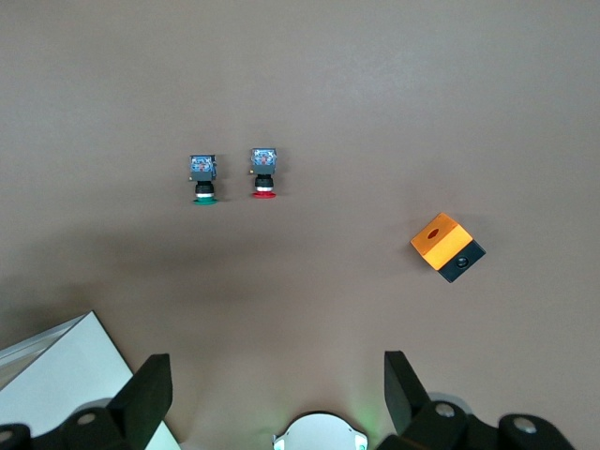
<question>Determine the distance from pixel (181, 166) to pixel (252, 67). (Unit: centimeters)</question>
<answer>19.3</answer>
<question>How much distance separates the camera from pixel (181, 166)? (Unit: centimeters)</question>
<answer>59.0</answer>
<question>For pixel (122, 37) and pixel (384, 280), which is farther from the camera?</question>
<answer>pixel (384, 280)</answer>
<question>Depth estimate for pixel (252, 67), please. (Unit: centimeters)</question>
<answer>54.3</answer>
